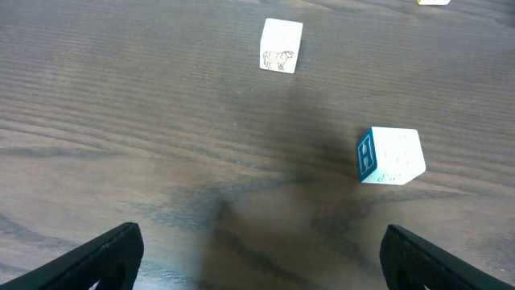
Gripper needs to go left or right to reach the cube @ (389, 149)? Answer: Looks like right.
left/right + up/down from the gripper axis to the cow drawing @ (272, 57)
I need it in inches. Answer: Move the gripper 0.4 in to the right and 1.7 in up.
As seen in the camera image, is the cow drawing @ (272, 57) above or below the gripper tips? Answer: In the camera image, the cow drawing @ (272, 57) is above the gripper tips.
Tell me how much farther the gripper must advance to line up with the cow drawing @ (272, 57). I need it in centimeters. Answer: Something like 15.3 cm.
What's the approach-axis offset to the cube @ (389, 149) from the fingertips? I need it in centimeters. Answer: Roughly 7.7 cm ahead of the tips.
